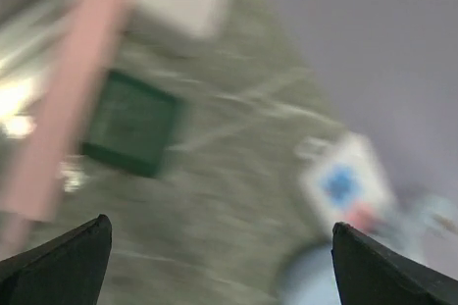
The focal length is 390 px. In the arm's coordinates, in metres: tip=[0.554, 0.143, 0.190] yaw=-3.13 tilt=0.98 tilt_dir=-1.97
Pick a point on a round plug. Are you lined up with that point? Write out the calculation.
Round plug: at (316, 299)
Going straight down, the gripper lands at: (115, 203)
Offset right in the image ≈ 0.168 m
Offset up in the image ≈ -0.089 m
Image right, in the arm's axes = (cos(yaw), sin(yaw)) = (cos(-3.13), sin(-3.13)) = (-1.000, -0.012)
Image up, in the arm's axes = (-sin(yaw), cos(yaw)) = (0.012, -1.000)
Move = offset right · image right + offset up · image up = 0.168 · (-1.000, -0.012) + (-0.089) · (0.012, -1.000) = (-0.169, 0.087) m
Goal = tip + move = (0.554, 0.143) + (-0.169, 0.087) = (0.385, 0.230) m
Length of the move = √((-0.169)² + 0.087²) = 0.190 m
Lined up (within 0.02 m)? 0.190 ≥ 0.02, so no
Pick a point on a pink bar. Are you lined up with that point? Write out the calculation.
Pink bar: at (71, 83)
Going straight down, the gripper lands at: (115, 203)
Offset right in the image ≈ -0.040 m
Offset up in the image ≈ 0.076 m
Image right, in the arm's axes = (cos(yaw), sin(yaw)) = (cos(-3.13), sin(-3.13)) = (-1.000, -0.012)
Image up, in the arm's axes = (-sin(yaw), cos(yaw)) = (0.012, -1.000)
Move = offset right · image right + offset up · image up = -0.040 · (-1.000, -0.012) + 0.076 · (0.012, -1.000) = (0.041, -0.076) m
Goal = tip + move = (0.554, 0.143) + (0.041, -0.076) = (0.595, 0.067) m
Length of the move = √(0.041² + (-0.076)²) = 0.086 m
Lined up (within 0.02 m)? 0.086 ≥ 0.02, so no
